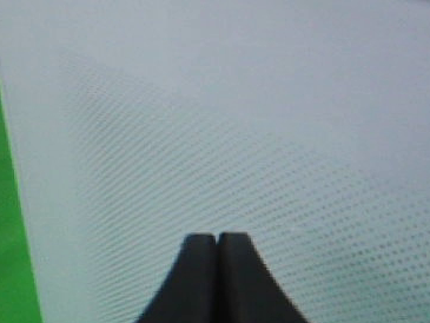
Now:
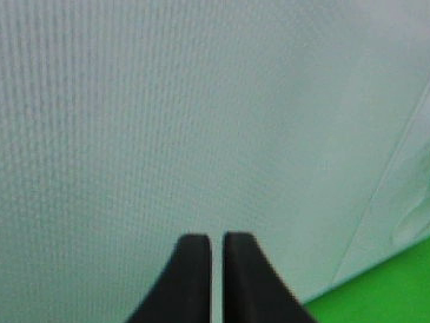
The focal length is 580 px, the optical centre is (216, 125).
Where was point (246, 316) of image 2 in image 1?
on the gripper
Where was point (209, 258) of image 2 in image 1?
on the gripper
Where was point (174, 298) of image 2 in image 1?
on the gripper
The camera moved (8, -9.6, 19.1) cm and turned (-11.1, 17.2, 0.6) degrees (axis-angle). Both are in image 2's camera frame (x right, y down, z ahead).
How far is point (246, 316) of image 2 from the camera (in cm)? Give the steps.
Match in image 1: it moves with the camera, so can't triangulate
Depth: about 8.5 cm
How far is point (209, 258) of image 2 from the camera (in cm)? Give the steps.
Match in image 1: it moves with the camera, so can't triangulate
Depth: about 10.5 cm
